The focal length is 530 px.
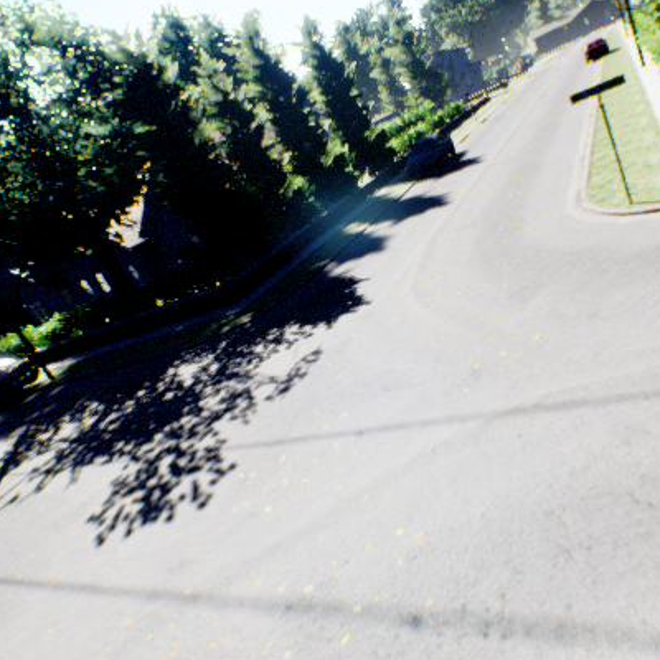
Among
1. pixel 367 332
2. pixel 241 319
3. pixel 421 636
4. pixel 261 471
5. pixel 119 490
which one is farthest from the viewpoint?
pixel 241 319

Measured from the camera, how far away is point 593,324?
7209mm

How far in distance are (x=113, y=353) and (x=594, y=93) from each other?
19.0 m

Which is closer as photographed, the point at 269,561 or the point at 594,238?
the point at 269,561

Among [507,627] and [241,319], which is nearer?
[507,627]

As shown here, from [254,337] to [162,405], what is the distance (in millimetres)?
2968

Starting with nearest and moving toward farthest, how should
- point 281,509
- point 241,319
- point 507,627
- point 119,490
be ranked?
point 507,627
point 281,509
point 119,490
point 241,319

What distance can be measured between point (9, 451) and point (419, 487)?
14127 millimetres

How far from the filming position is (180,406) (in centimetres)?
1232

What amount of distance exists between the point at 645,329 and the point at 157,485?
309 inches

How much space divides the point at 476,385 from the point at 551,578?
3269 mm

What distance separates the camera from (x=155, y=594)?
6.62m

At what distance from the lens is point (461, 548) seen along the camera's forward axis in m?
4.97

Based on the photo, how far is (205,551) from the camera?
690 cm

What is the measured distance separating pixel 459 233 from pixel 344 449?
9063 millimetres

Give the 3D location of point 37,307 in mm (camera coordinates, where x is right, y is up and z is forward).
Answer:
(-22217, 1860, 41964)

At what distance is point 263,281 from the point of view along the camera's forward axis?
2103cm

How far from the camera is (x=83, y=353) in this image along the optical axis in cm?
2508

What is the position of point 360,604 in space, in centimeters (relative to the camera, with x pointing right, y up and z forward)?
(30, -249, 498)

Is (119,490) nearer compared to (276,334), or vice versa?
(119,490)

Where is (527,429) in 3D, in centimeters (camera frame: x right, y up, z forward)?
(226, -112, 595)

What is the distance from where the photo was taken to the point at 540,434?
5.78 m

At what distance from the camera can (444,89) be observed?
6988cm
